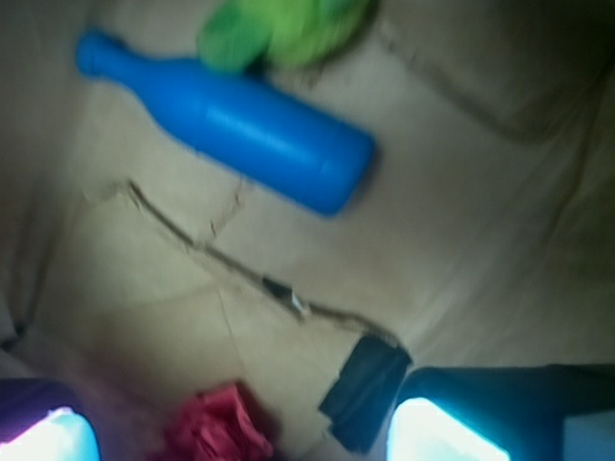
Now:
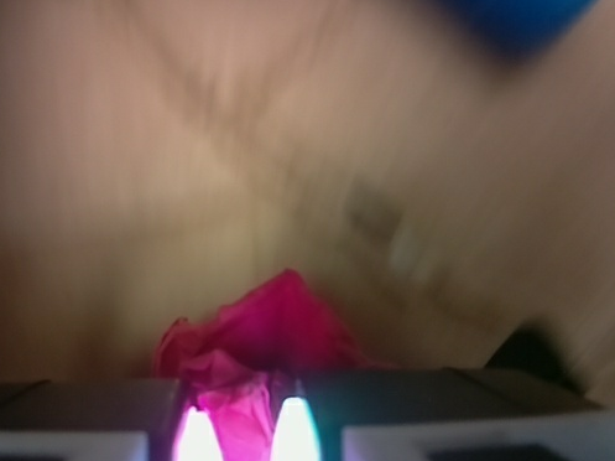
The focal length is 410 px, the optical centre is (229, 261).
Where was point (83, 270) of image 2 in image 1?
[137, 341]
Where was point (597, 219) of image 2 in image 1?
[387, 293]
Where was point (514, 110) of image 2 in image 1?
[326, 248]
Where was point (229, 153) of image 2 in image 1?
[193, 284]
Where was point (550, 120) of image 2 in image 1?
[347, 249]
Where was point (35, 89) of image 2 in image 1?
[99, 264]
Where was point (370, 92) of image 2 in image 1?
[252, 250]
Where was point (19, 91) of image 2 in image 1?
[92, 265]
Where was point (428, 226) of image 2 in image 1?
[294, 306]
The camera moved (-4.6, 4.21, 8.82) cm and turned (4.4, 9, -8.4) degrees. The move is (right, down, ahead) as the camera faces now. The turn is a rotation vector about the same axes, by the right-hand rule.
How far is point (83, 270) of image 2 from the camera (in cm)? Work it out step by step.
Match in image 1: (137, 341)
Lens distortion: small
Corrected for the turn = (137, 341) rotated by (-4.4, -9, 8.4) degrees = (50, 359)
Shift in y = 359 - 270 = 89 px
Pixels from centre = 359 - 261 = 98 px
Depth = (focal length × move down - pixels from centre × move ahead) / shift = (410 × 4.21 - 98 × 8.82) / 89 = (1726.1 - 864.36) / 89 = 861.74 / 89 = 9.7 cm
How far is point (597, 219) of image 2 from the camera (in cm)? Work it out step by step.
Match in image 1: (387, 293)
Lens distortion: too large to triangulate
Estimated depth ≈ 8.2 cm
